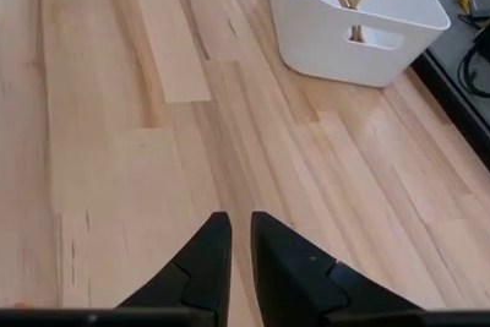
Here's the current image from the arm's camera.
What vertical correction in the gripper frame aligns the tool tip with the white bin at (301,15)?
5.1cm up

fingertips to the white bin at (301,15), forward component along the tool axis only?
28.1cm

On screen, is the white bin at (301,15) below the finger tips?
no

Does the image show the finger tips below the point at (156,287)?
no

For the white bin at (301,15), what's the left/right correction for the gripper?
7.3cm to the right

